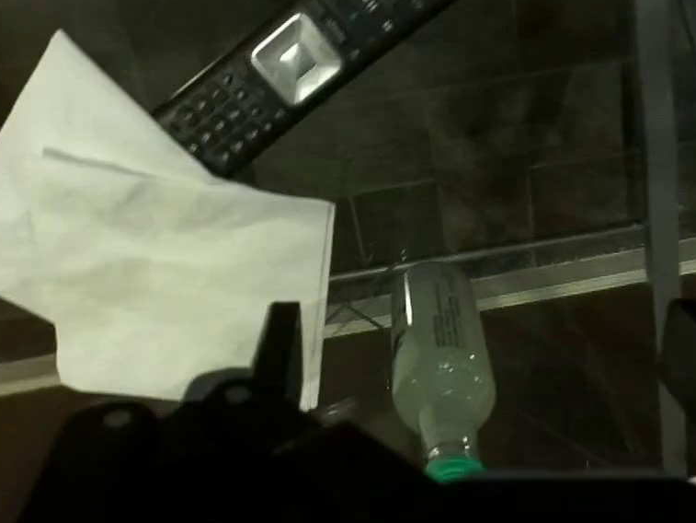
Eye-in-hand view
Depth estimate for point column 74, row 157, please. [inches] 14.8 in.
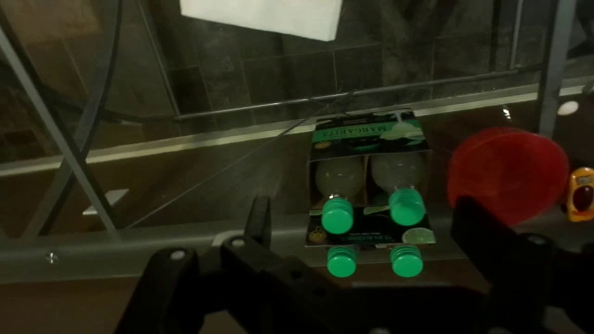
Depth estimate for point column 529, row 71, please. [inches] 14.4 in.
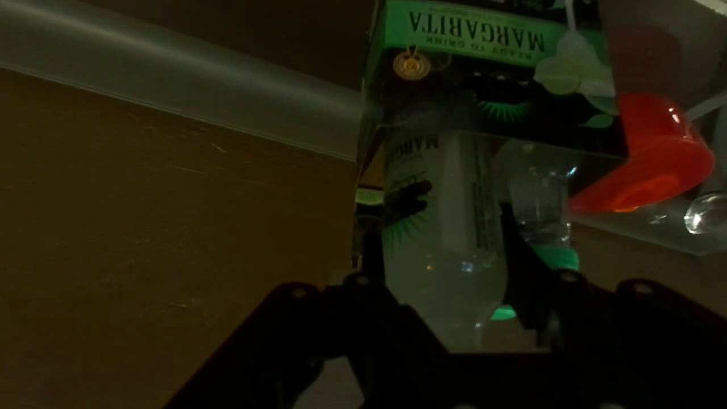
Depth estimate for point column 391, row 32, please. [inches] 7.4 in.
